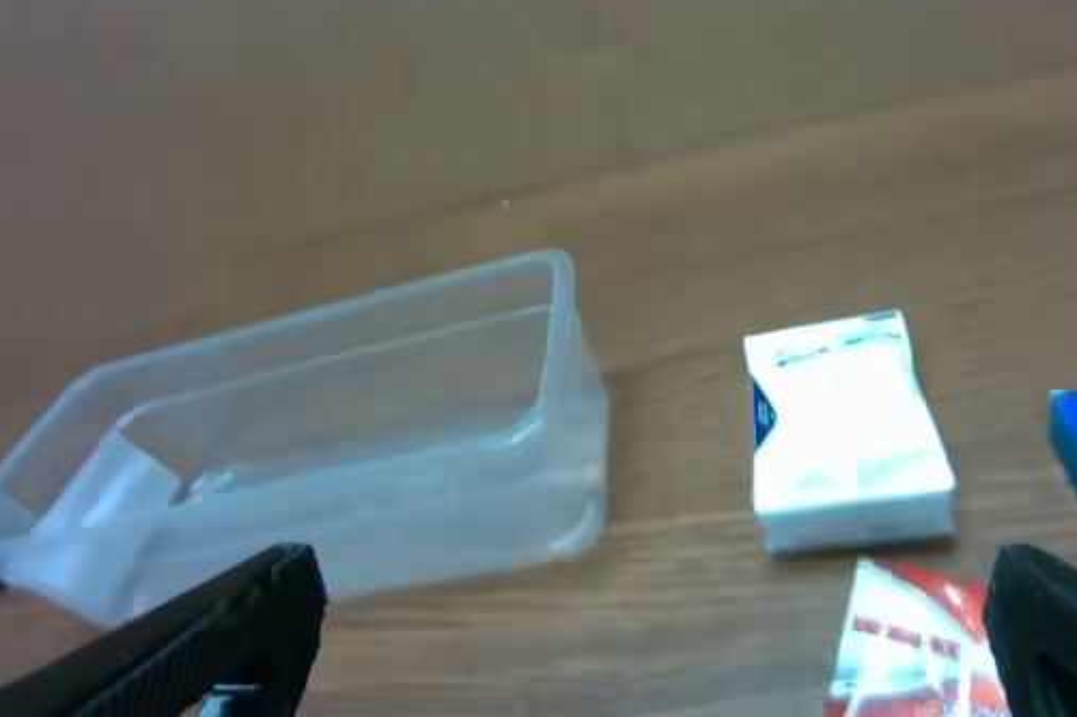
Input: Versus the container @ x=375, y=427, is the white box @ x=854, y=487 further right or further left in the image?
1) right
2) left
Output: 1)
Input: Is the white box @ x=854, y=487 less wide than 43 mm?
1) Yes
2) No
Output: 2)
Input: Looking at the container @ x=375, y=427, would the white box @ x=854, y=487 have to come closer to the camera or go farther from it to end up there?
1) farther
2) closer
Output: 1)
